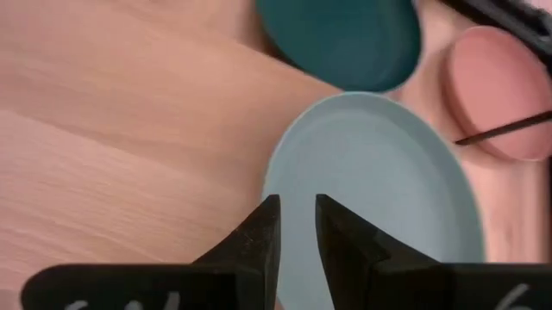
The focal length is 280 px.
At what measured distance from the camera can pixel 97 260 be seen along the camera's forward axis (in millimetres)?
155

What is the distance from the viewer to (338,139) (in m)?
0.21

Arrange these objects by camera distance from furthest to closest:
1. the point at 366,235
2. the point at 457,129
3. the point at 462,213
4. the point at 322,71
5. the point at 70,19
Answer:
the point at 457,129 → the point at 322,71 → the point at 462,213 → the point at 70,19 → the point at 366,235

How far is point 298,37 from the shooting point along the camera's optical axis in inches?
11.35

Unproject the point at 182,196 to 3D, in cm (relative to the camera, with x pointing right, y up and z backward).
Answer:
(-5.8, -2.5, -17.6)

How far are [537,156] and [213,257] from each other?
45.5cm

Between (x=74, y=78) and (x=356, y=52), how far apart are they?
0.870ft

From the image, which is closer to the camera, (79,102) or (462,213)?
(79,102)

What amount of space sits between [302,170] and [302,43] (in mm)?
158

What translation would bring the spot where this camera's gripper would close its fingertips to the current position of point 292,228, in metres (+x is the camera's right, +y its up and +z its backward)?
(0.001, -0.028, -0.073)

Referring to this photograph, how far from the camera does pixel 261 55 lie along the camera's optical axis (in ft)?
0.74

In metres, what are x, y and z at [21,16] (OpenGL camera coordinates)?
(-0.158, 0.088, -0.175)

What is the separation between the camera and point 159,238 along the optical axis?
0.548 feet

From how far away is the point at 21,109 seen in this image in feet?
0.52

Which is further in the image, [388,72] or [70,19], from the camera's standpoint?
[388,72]

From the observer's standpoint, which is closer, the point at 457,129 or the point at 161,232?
the point at 161,232

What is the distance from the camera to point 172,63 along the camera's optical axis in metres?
0.20

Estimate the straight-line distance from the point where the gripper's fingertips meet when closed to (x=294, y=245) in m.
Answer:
0.08

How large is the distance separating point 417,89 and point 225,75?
0.786 ft

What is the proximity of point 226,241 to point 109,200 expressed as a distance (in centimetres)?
12.7

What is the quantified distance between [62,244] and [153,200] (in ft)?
0.17

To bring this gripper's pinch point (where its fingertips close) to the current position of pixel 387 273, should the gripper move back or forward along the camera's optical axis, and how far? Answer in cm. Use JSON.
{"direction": "back", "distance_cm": 5.4}

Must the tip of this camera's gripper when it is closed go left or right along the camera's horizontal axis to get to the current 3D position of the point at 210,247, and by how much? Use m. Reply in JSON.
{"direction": "left", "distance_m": 0.051}

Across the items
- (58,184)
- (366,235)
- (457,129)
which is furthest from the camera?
(457,129)

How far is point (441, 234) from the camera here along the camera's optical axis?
21.7 centimetres

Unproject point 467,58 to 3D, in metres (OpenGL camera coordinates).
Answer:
(0.254, 0.128, -0.364)

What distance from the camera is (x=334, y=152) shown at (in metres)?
0.21
